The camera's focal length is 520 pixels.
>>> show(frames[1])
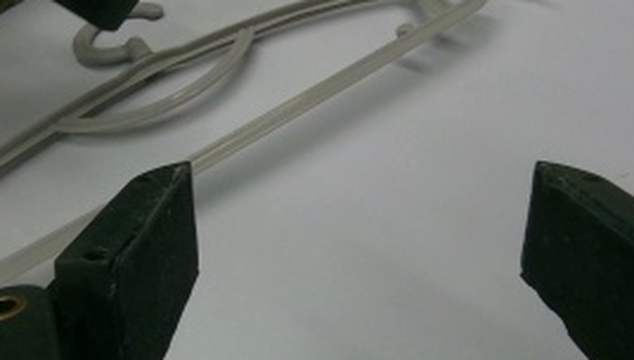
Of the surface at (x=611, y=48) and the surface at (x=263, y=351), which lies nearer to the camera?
surface at (x=263, y=351)

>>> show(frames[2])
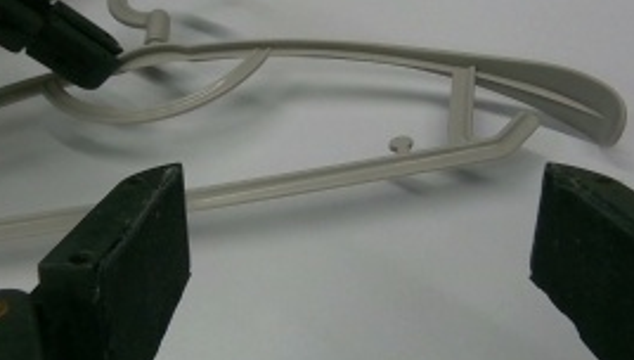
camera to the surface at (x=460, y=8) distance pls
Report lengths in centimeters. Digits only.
30.9

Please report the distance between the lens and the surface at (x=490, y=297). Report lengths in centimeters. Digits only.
19.0

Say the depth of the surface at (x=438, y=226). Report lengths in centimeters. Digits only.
21.3

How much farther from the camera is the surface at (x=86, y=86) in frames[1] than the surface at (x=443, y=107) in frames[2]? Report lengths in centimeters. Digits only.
4.1

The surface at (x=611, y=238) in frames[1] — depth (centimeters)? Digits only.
7.8

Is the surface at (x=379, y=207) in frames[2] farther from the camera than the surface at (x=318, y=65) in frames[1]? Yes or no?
no

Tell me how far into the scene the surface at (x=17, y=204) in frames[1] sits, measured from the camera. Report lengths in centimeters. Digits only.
24.4

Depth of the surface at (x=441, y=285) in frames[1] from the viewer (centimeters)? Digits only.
19.0

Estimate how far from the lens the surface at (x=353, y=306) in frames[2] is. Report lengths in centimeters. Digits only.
19.5

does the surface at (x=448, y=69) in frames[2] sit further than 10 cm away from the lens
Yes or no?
yes

